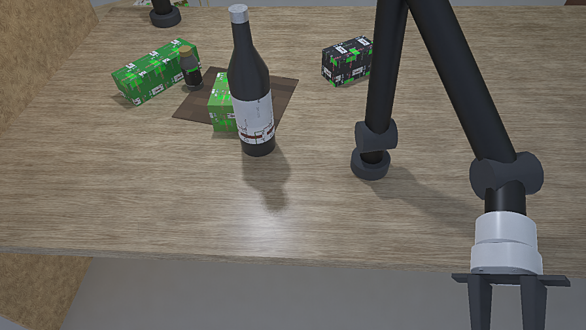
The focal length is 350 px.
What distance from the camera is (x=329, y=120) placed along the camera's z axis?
81.3 cm

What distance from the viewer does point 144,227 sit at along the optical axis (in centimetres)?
64.0

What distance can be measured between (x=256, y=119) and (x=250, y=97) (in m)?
0.052

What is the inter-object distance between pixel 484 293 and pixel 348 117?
1.640 ft

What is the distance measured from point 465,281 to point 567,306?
3.356ft

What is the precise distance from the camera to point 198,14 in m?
1.179

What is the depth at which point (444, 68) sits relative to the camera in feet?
1.463

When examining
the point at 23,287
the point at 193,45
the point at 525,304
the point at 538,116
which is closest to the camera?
the point at 525,304

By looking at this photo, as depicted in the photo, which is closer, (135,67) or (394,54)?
(394,54)

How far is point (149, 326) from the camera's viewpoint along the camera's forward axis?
1127mm

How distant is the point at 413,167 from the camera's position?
2.335ft

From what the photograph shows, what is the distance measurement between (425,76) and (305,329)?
0.837 metres

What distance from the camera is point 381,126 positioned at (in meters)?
0.606

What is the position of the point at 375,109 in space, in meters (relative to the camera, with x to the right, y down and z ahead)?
(0.139, -0.094, 0.587)

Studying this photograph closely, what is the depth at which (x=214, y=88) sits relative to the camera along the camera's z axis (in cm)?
77.5

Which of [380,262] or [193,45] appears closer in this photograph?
[380,262]

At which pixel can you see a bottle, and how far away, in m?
[190,69], 0.848 m

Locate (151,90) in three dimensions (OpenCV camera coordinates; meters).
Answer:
(-0.356, -0.187, 0.876)

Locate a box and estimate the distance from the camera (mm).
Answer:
[346, 61], 851 mm
